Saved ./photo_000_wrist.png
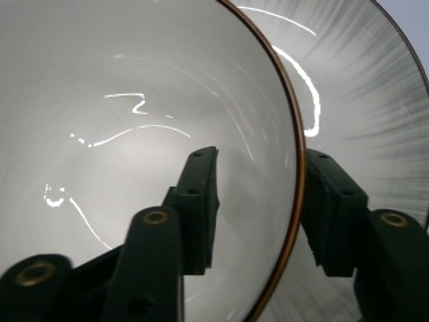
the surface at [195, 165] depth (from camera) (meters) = 0.091
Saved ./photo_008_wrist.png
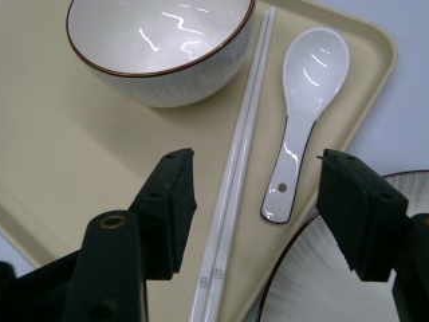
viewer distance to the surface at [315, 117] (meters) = 0.223
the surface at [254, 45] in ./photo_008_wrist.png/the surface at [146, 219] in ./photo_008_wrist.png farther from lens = surface at [254, 45] in ./photo_008_wrist.png
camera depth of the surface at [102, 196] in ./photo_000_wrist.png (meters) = 0.181
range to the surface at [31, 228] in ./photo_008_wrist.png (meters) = 0.246
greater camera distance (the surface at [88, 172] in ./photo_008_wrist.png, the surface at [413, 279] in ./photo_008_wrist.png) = surface at [88, 172] in ./photo_008_wrist.png
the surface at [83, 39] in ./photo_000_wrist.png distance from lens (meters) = 0.146
